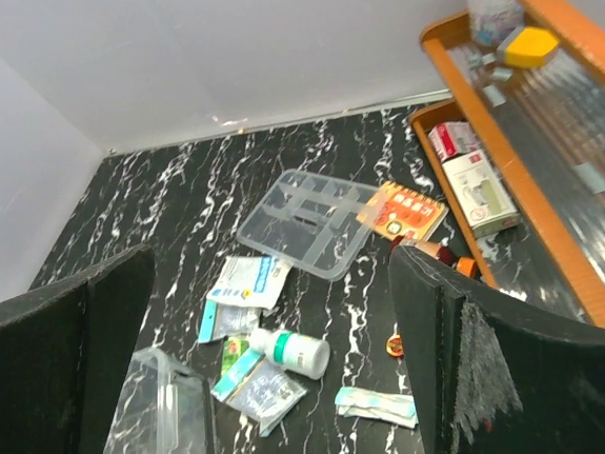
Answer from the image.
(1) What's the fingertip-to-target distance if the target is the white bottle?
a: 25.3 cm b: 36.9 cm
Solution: b
